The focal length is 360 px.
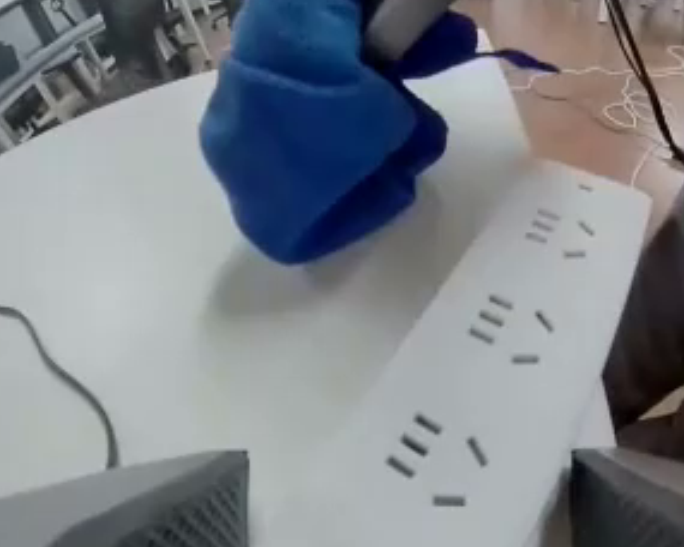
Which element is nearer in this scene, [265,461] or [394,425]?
[394,425]

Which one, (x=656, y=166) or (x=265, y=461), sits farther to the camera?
(x=656, y=166)

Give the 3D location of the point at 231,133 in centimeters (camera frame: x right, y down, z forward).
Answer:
(-4.2, -5.2, 13.2)

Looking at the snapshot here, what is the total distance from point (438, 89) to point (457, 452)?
0.249 metres

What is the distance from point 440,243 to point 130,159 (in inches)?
11.55

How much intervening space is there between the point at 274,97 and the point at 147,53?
1.920 meters

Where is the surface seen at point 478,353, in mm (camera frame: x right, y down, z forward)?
(38, 23, 95)

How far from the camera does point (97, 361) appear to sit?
0.572ft

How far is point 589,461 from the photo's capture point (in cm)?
6.7

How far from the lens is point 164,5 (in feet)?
4.914

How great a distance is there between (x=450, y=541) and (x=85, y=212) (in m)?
0.329

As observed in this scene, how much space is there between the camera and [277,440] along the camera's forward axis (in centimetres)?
12.7

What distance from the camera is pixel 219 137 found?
0.441 ft

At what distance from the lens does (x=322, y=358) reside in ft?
0.467

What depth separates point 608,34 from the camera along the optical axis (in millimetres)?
1833

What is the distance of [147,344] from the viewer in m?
0.172

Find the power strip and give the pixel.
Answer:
(507, 337)

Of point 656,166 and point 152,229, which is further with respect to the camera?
point 656,166
